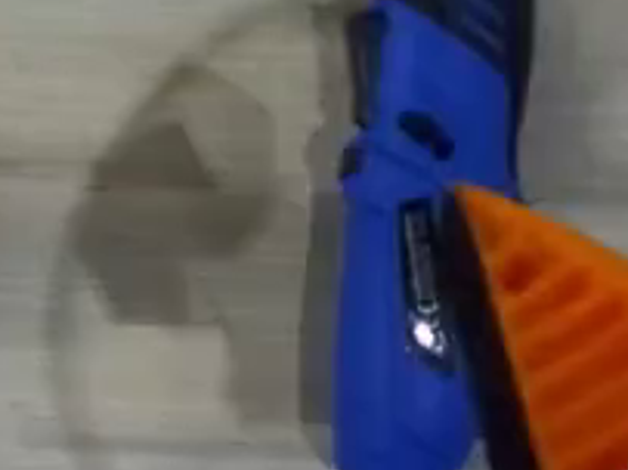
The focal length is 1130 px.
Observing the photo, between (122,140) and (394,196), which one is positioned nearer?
(394,196)

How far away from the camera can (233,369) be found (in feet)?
1.239

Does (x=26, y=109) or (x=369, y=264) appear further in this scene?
(x=26, y=109)

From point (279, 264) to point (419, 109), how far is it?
75mm

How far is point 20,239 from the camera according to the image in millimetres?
369

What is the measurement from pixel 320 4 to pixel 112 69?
7.1 cm

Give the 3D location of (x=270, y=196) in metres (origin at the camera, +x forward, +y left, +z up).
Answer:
(0.371, 0.015, 0.013)

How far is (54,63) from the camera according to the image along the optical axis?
362mm

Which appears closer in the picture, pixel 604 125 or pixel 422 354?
pixel 422 354

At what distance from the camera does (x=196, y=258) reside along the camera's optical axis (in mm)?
373

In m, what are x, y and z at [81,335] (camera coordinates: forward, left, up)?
(0.374, 0.078, -0.034)

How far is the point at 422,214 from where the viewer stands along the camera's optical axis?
331 mm

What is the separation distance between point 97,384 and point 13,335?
3.3 cm

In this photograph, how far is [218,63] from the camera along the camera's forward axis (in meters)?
0.365

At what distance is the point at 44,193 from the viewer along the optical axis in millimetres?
367

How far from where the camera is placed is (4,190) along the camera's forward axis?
1.202 ft

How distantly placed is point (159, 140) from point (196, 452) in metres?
0.105
